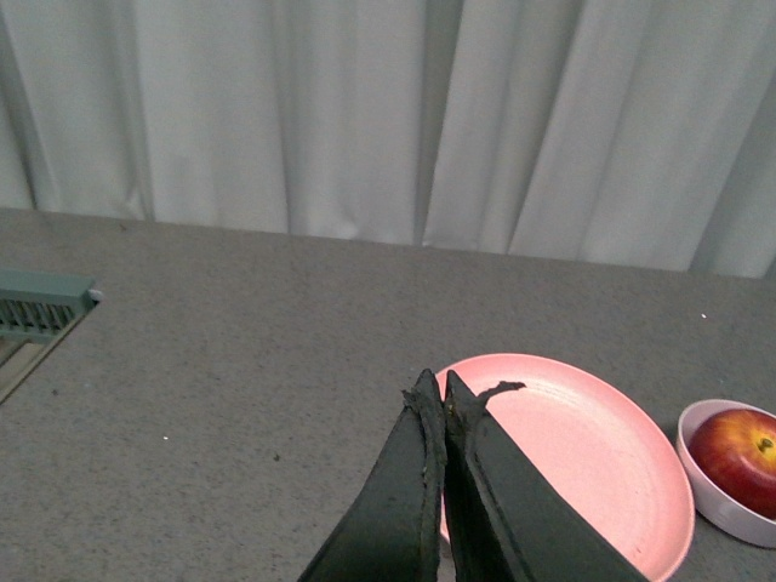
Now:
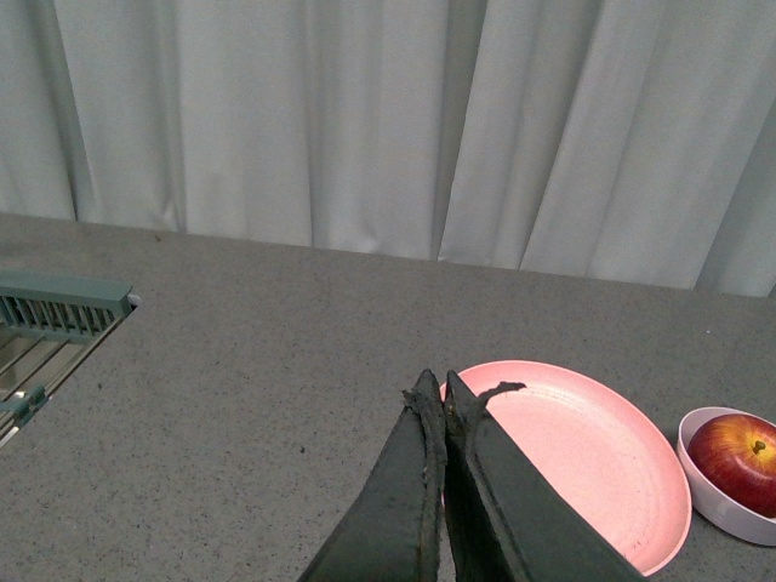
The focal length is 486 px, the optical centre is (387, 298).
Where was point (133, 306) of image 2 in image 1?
[95, 302]
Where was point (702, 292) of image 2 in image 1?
[696, 274]
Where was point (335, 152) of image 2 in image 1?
[310, 131]
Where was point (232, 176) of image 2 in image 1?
[200, 159]
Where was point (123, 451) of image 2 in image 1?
[79, 465]
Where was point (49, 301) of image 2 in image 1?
[3, 298]
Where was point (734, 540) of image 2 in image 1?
[738, 542]
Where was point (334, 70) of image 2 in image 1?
[305, 42]
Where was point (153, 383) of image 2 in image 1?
[114, 388]
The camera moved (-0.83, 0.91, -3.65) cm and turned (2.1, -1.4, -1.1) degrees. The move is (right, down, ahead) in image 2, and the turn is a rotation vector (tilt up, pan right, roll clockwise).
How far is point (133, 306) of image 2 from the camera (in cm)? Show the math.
Same point in image 1: (95, 302)
Lens distortion: small
Without the rotation = (95, 302) rotated by (-2.1, 1.4, 1.1) degrees = (111, 314)
Disparity in x = 111 - 133 = -22 px
Pixels from centre = 111 - 387 = -276 px
Depth = (focal length · move right - pixels from centre · move ahead) / disparity = (486 · (-0.83) - (-276) · (-3.65)) / (-22) = (-403.38 - 1007.4) / (-22) = -1410.78 / (-22) = 64.1 cm
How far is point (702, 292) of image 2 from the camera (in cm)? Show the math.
Same point in image 1: (696, 274)
Lens distortion: small
Without the rotation = (696, 274) rotated by (-2.1, 1.4, 1.1) degrees = (713, 298)
Disparity in x = 713 - 702 = 11 px
Pixels from centre = 713 - 387 = 326 px
Depth = (focal length · move right - pixels from centre · move ahead) / disparity = (486 · (-0.83) - 326 · (-3.65)) / 11 = (-403.38 - (-1189.9)) / 11 = 786.52 / 11 = 71.5 cm
